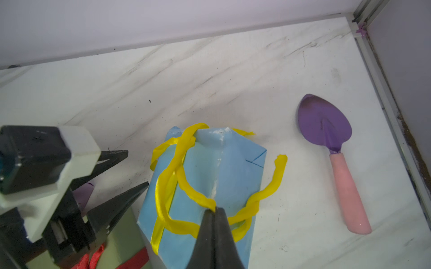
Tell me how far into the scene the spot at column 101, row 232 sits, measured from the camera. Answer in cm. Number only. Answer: 15.2
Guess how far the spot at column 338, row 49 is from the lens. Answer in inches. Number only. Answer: 12.2
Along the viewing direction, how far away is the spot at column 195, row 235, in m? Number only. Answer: 0.098
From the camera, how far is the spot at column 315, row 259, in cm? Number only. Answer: 21.7
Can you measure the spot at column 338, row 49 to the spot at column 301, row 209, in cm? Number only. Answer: 30.5
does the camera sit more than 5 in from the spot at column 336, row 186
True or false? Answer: True.
